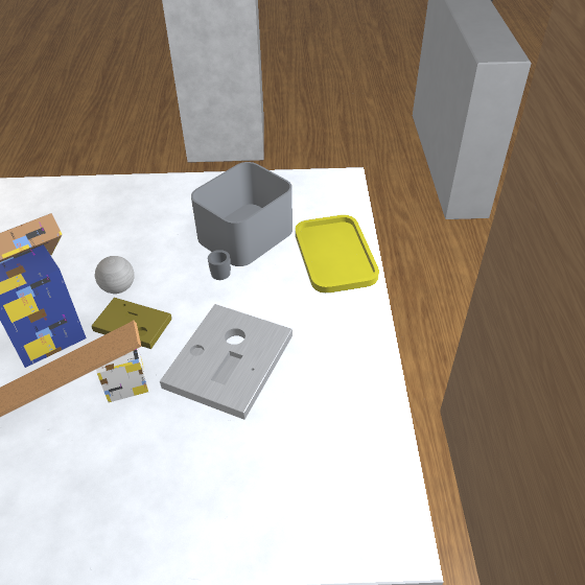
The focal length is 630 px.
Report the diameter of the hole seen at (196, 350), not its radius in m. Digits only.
0.019
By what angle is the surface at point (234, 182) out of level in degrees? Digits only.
90
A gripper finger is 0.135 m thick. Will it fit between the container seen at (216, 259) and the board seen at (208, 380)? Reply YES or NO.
NO
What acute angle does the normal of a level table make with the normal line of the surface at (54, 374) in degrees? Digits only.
19
